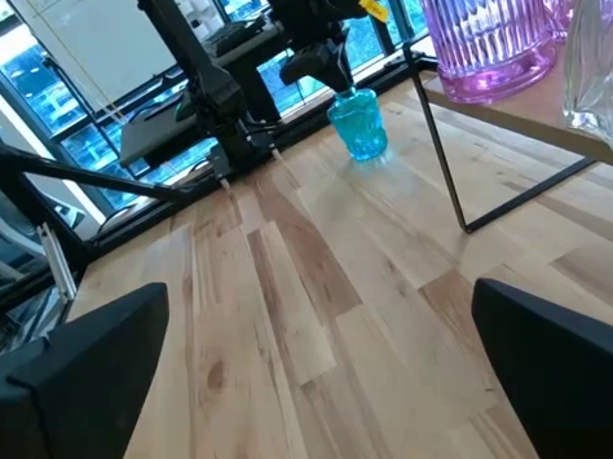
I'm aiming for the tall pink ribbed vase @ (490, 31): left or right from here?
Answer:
Right!
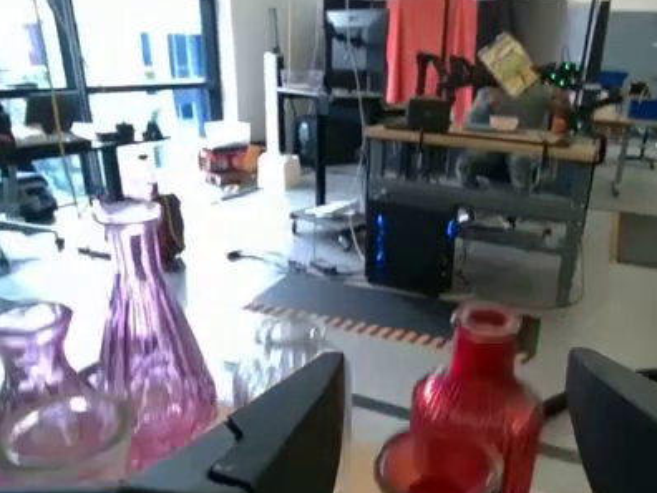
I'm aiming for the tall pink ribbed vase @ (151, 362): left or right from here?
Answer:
Left!
